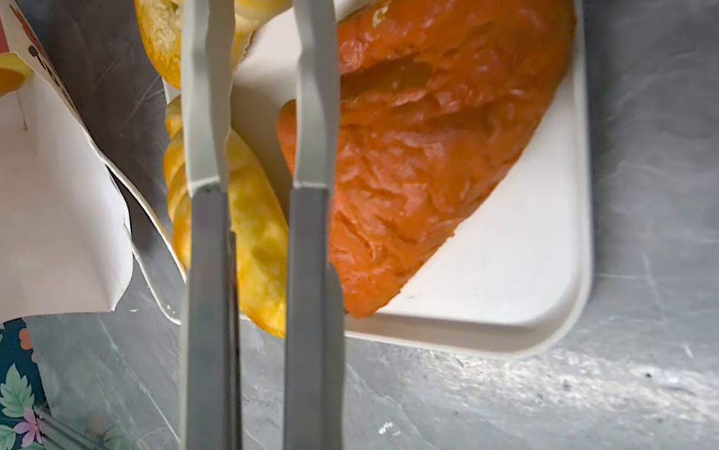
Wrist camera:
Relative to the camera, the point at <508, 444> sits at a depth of 0.225 m.
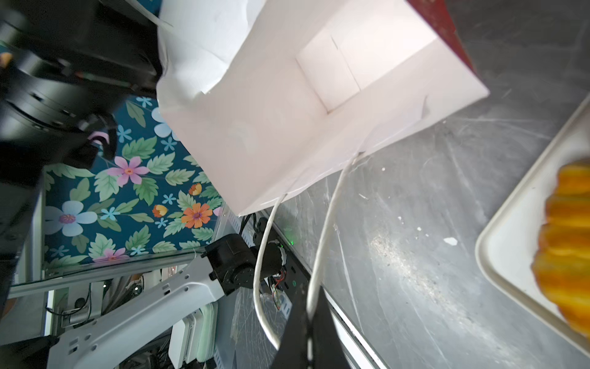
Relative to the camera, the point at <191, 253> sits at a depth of 0.680 m.
